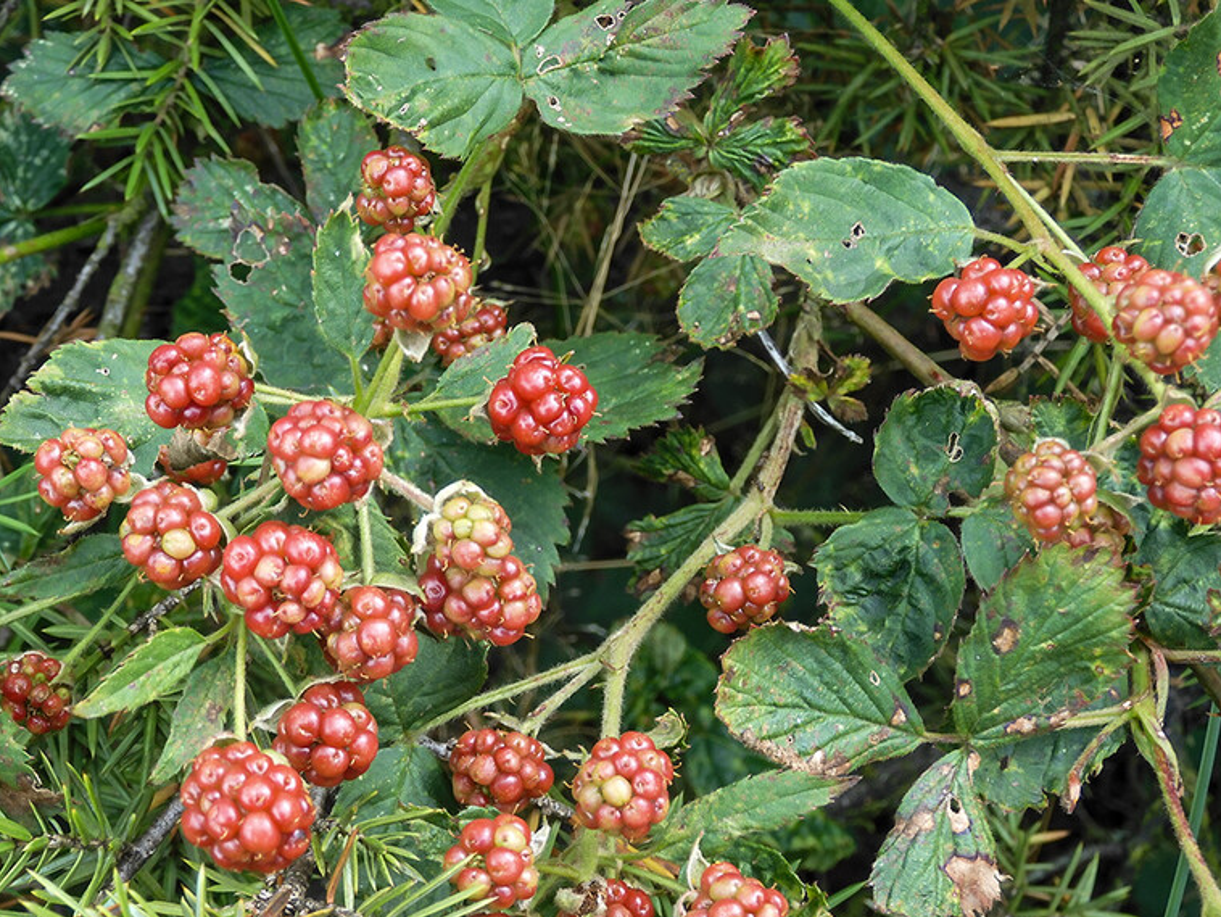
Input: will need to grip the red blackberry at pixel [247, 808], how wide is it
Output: 13mm
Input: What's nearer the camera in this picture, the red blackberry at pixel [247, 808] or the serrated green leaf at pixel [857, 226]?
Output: the red blackberry
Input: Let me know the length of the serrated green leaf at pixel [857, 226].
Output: 28mm
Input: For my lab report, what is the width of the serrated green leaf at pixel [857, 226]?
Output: 17mm
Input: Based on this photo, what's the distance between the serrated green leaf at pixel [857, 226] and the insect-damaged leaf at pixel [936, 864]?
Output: 76mm
